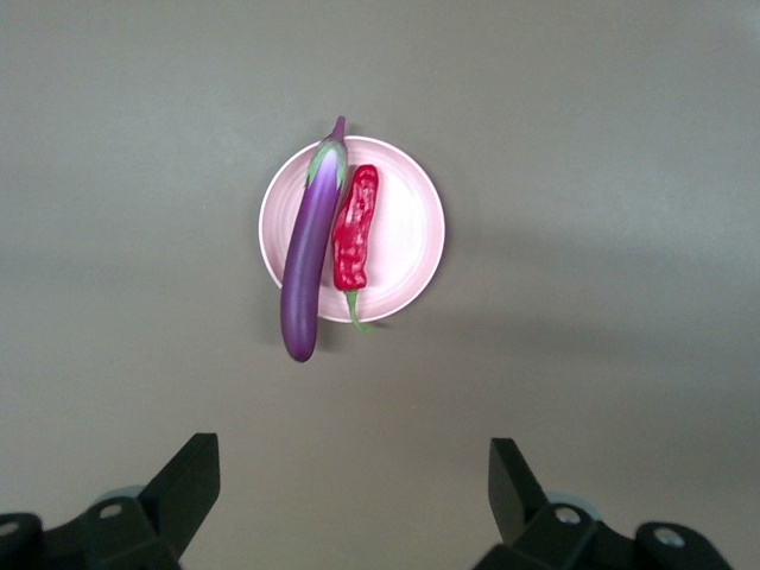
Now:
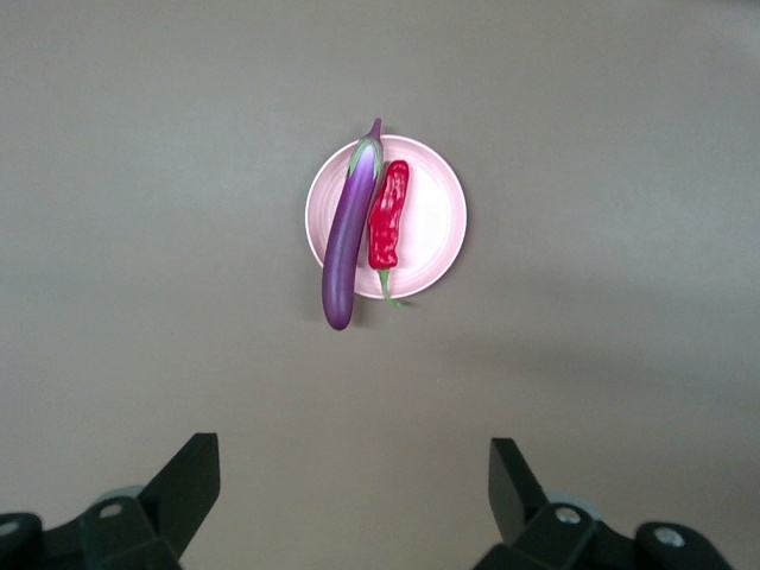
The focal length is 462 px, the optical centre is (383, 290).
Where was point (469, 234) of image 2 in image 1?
[448, 246]
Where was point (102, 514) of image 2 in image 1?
on the gripper
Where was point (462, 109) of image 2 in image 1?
[438, 105]
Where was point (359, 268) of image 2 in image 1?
[323, 288]
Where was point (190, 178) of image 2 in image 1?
[122, 184]
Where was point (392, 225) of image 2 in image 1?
[360, 240]
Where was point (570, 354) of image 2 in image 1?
[558, 376]
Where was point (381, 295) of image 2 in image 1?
[349, 318]
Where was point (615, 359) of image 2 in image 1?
[606, 380]
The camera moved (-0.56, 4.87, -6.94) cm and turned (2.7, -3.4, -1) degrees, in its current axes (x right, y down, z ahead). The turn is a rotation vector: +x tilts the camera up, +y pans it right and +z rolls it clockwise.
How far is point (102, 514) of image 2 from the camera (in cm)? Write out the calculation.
Match in image 1: it moves with the camera, so can't triangulate
Depth: about 10.2 cm
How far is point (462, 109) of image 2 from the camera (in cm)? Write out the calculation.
Match in image 1: (438, 105)
Lens distortion: small
Corrected for the turn = (438, 105) rotated by (-2.7, 3.4, 1) degrees = (468, 129)
Disparity in y = 129 - 109 = 20 px
Pixels from centre = 129 - 290 = -161 px
Depth = (focal length * move down - pixels from centre * move ahead) / disparity = (462 * 4.87 - (-161) * (-6.94)) / 20 = (2249.94 - 1117.34) / 20 = 1132.6 / 20 = 56.6 cm
